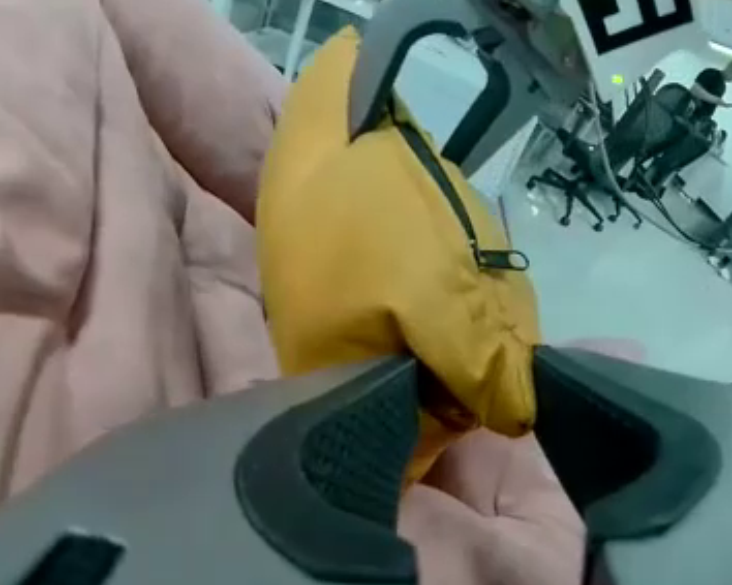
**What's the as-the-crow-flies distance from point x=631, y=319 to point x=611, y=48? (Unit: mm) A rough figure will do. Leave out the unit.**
1853

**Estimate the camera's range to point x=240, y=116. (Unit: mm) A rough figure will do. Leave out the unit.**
332

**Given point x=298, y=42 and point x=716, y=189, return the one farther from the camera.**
point x=716, y=189

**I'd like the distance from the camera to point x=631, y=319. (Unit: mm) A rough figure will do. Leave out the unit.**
1354

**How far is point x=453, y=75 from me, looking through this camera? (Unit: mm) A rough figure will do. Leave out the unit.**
871

